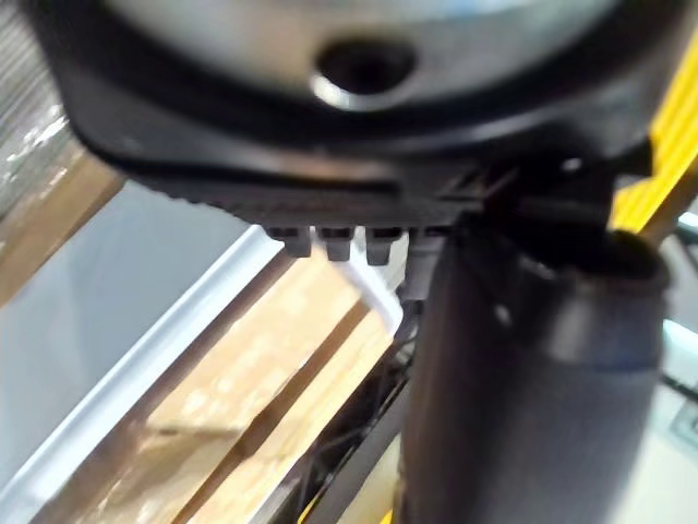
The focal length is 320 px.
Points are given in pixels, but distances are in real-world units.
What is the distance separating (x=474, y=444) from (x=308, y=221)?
0.057 metres

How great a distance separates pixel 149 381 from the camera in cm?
27.2

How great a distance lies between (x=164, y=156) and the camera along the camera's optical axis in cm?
5.1

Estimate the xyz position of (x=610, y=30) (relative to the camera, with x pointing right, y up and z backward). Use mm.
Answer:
(31, 32, -41)

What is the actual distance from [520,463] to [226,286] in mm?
258

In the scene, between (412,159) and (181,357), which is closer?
(412,159)

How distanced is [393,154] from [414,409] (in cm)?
4.9

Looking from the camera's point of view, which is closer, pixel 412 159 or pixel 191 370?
pixel 412 159

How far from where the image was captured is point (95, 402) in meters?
0.265

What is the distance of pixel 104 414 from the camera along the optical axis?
10.56 inches

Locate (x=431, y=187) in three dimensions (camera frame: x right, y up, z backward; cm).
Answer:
(1.1, 1.6, -5.5)

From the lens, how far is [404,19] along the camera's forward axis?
40mm

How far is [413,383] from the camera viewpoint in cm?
7.0

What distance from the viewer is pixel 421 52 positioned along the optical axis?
43 millimetres

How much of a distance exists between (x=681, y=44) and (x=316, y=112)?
5.1 cm

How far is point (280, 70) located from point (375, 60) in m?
0.013

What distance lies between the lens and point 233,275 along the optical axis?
0.875ft

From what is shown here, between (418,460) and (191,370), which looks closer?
(418,460)

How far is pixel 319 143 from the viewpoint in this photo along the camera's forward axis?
5.0 centimetres

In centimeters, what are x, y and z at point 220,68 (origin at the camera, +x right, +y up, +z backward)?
(-2.0, 2.9, -4.4)

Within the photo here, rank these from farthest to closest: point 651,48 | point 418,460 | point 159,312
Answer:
point 159,312
point 418,460
point 651,48

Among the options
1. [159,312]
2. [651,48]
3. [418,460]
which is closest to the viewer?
[651,48]

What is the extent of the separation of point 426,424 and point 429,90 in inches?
2.20
